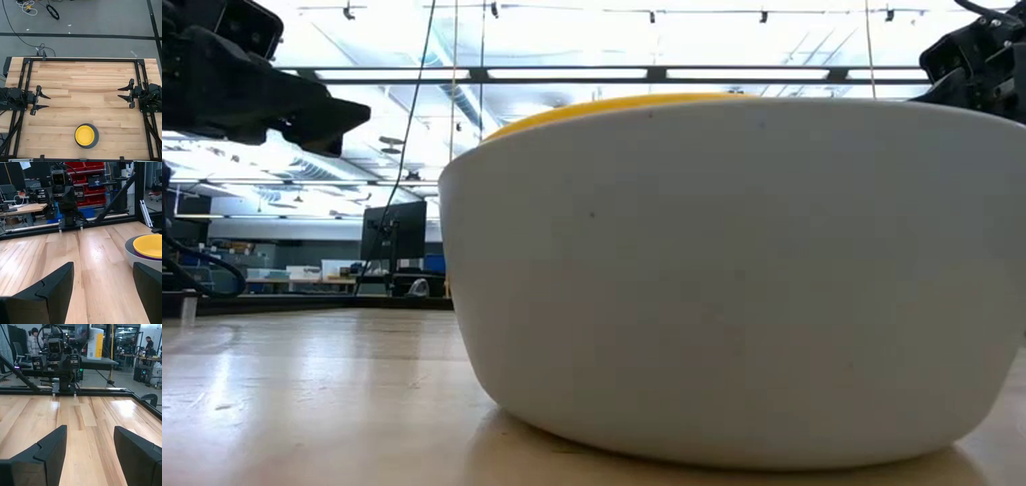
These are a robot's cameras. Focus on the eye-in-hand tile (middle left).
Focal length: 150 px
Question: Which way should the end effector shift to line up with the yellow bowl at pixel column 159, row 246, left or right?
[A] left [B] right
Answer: B

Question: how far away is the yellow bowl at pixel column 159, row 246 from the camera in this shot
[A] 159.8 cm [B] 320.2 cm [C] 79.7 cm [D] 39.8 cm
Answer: D

